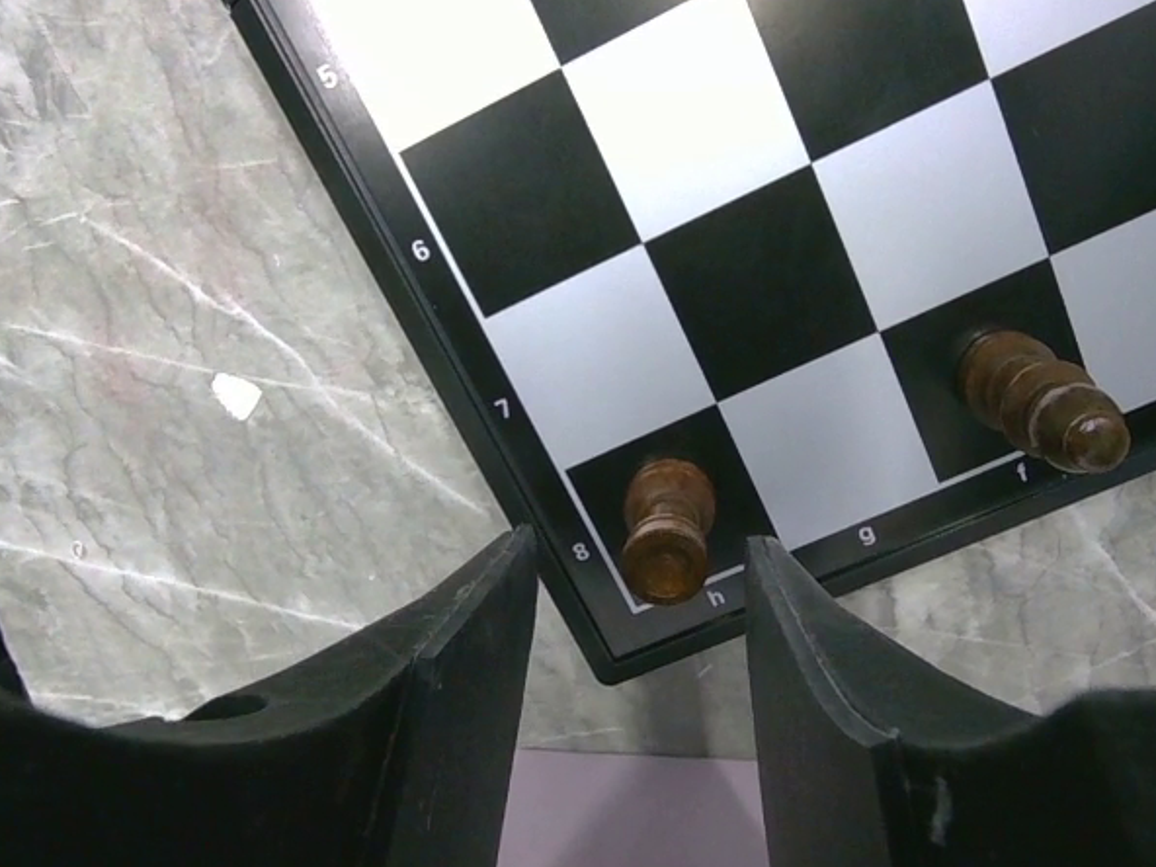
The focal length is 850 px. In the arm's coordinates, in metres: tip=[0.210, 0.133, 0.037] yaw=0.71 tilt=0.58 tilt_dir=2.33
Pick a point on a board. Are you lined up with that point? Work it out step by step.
Board: pixel (698, 188)
Where the gripper would land: (636, 553)
Offset right in the image ≈ 0.010 m
Offset up in the image ≈ 0.062 m
Image right, in the arm's axes = (cos(yaw), sin(yaw)) = (cos(0.71), sin(0.71)) = (0.758, 0.652)
Image up, in the arm's axes = (-sin(yaw), cos(yaw)) = (-0.652, 0.758)
Move = offset right × image right + offset up × image up = 0.010 × (0.758, 0.652) + 0.062 × (-0.652, 0.758) = (-0.033, 0.054) m
New position = tip + move = (0.210, 0.133) + (-0.033, 0.054) = (0.177, 0.187) m
Length of the move = √((-0.033)² + 0.054²) = 0.063 m
Lined up (within 0.02 m)? 0.063 ≥ 0.02, so no
